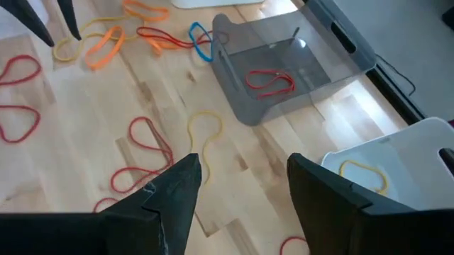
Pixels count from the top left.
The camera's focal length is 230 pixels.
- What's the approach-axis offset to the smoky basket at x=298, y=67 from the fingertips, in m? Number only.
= 0.29
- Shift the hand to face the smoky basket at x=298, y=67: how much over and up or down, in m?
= right: 0.11 and up: 0.01
